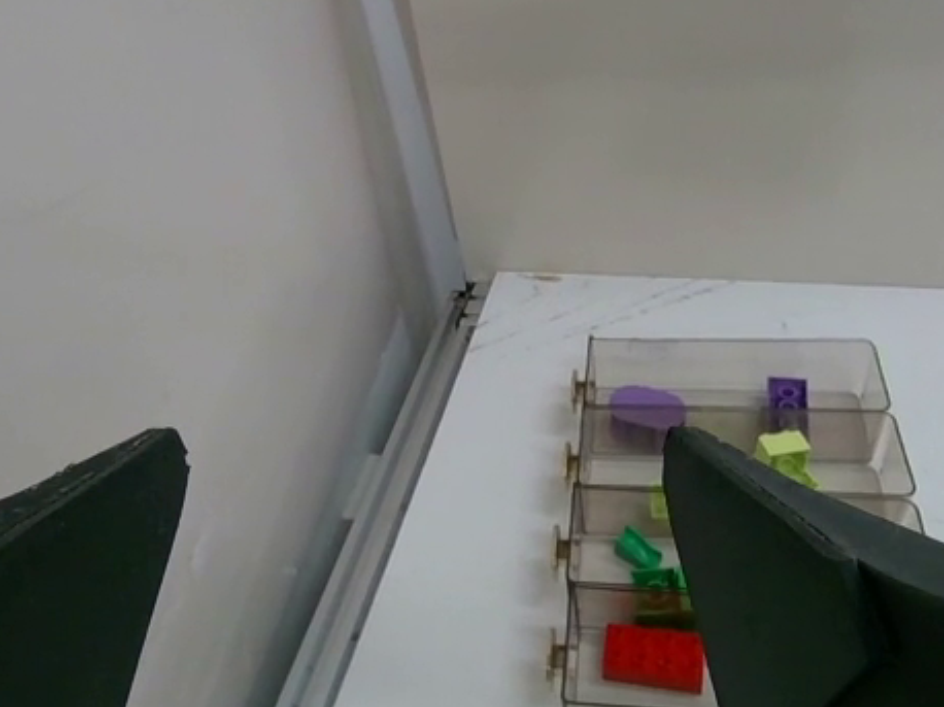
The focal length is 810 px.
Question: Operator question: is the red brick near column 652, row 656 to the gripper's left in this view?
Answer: no

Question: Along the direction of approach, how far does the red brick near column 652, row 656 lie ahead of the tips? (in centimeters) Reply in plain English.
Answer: Along the tool axis, the red brick near column 652, row 656 sits beyond the tool tip by 9.5 cm.

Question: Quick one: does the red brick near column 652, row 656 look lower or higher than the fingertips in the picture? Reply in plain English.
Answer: The red brick near column 652, row 656 is lower in the picture.

